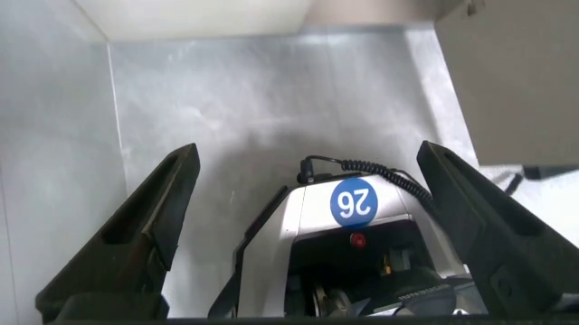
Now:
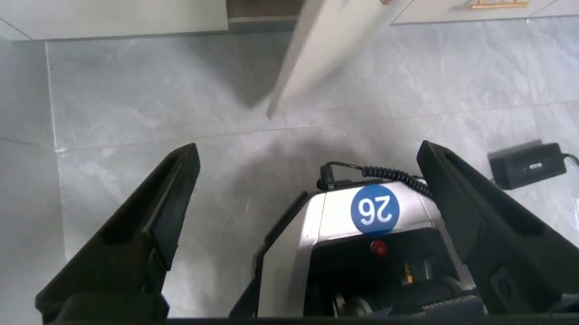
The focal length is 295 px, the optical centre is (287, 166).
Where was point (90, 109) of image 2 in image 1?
[152, 110]
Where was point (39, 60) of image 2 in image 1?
[107, 62]
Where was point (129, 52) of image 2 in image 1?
[190, 53]
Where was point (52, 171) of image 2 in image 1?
[120, 173]
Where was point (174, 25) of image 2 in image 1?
[250, 28]
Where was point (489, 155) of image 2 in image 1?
hidden
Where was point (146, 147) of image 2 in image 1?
[207, 146]
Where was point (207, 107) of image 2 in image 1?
[266, 106]
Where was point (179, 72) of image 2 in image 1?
[239, 72]
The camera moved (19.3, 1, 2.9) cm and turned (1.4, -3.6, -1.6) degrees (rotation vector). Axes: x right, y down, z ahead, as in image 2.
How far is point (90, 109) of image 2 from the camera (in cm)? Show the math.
Same point in image 1: (152, 110)
Lens distortion: small
With the camera's turn undone = (152, 110) rotated by (-1.4, 3.6, 1.6) degrees = (176, 115)
Parallax in x = 176 − 90 = 86 px
Pixels from centre = 176 − 287 = -111 px
Depth = (focal length × move right − pixels from centre × move ahead) / parallax = (295 × 19.3 − (-111) × 2.9) / 86 = (5693.5 − (-321.9)) / 86 = 6015.4 / 86 = 69.9 cm
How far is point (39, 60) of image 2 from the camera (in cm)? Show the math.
Same point in image 1: (107, 62)
Lens distortion: small
With the camera's turn undone = (107, 62) rotated by (-1.4, 3.6, 1.6) degrees = (136, 69)
Parallax in x = 136 − 39 = 97 px
Pixels from centre = 136 − 287 = -151 px
Depth = (focal length × move right − pixels from centre × move ahead) / parallax = (295 × 19.3 − (-151) × 2.9) / 97 = (5693.5 − (-437.9)) / 97 = 6131.4 / 97 = 63.2 cm
